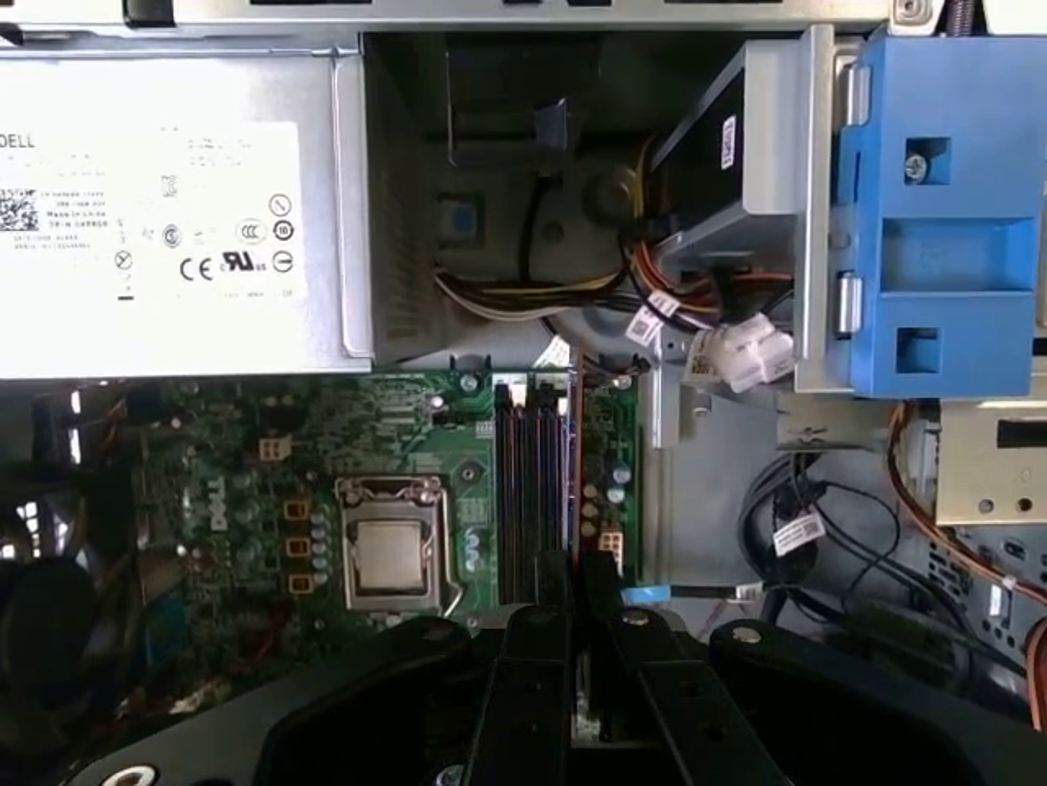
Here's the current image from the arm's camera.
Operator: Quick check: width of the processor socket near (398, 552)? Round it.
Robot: ~5 cm
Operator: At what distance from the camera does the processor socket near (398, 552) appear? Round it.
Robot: ~31 cm
